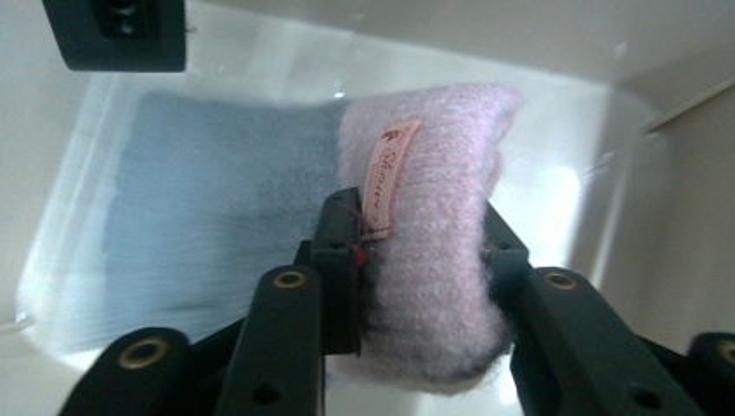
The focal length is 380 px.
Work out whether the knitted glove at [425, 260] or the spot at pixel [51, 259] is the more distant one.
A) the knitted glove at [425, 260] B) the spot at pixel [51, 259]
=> B) the spot at pixel [51, 259]
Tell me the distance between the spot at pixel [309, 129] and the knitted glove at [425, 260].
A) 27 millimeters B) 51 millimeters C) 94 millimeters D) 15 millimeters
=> C) 94 millimeters
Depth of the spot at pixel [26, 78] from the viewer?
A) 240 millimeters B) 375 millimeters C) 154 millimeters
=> C) 154 millimeters
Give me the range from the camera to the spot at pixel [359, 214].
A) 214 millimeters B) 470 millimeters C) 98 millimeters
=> C) 98 millimeters
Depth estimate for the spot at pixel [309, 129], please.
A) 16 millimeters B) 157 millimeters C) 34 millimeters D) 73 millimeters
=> B) 157 millimeters
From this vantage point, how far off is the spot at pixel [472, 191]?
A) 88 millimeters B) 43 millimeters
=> A) 88 millimeters
